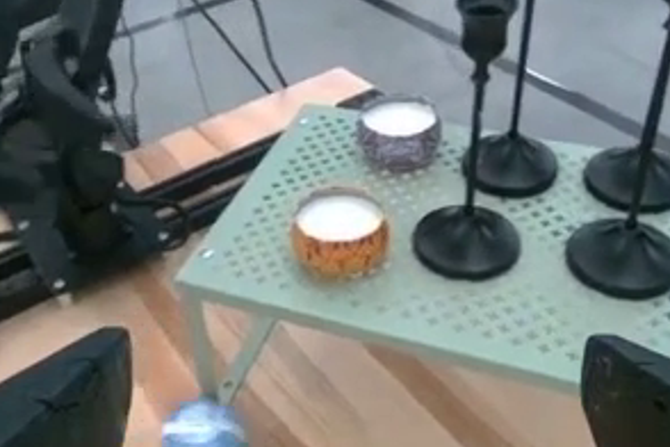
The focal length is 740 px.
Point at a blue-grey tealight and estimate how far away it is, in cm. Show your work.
Position in the image: (203, 439)
Opposite edges: (162, 441), (247, 441)
Apparent size = 247 - 162 = 85 px
True size: about 6.1 cm
Depth = focal length * true size / apparent size = 740 * 6.1 / 85 = 53.1 cm
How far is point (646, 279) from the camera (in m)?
0.442
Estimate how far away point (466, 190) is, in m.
0.487
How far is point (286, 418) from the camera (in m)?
0.579
